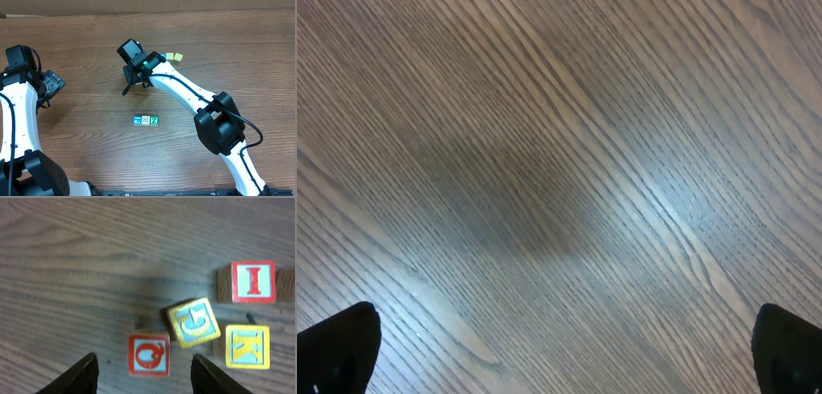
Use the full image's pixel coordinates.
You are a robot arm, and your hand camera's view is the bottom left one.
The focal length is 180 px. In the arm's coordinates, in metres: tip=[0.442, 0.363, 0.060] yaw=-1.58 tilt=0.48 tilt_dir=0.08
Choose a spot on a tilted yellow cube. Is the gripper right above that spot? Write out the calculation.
Tilted yellow cube: pixel (192, 322)
Where the gripper would land: (145, 348)
Offset right in the picture: about 0.034 m
Offset up in the picture: about 0.018 m
Picture right, in the arm's axes = (cos(yaw), sin(yaw)) = (cos(-1.58), sin(-1.58)) = (-0.009, -1.000)
Picture up, in the arm's axes = (-sin(yaw), cos(yaw)) = (1.000, -0.009)
Move = offset right * picture right + offset up * picture up = 0.034 * (-0.009, -1.000) + 0.018 * (1.000, -0.009) = (0.018, -0.034) m
Goal = tip + move = (0.442, 0.363) + (0.018, -0.034) = (0.460, 0.329) m
Length of the move = sqrt(0.018^2 + (-0.034)^2) = 0.038 m
Lined up (within 0.02 m)? 0.038 >= 0.02, so no
